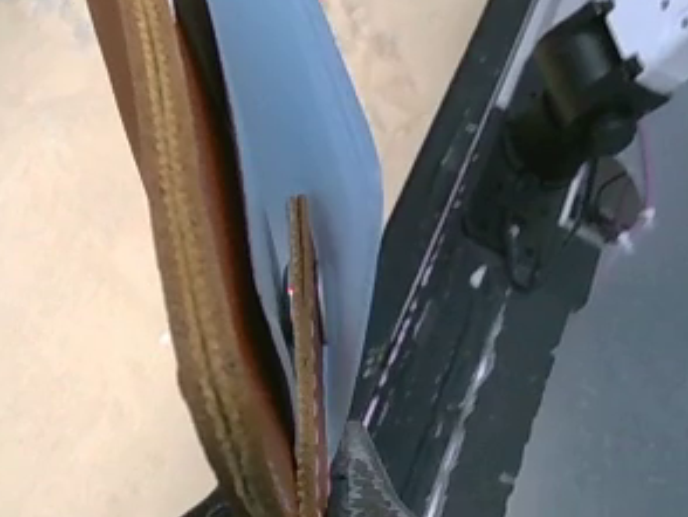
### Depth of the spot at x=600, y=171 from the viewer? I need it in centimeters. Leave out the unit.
73.4

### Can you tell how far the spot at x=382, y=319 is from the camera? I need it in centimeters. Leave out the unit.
63.0

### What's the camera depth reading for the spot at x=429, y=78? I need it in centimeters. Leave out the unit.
73.3

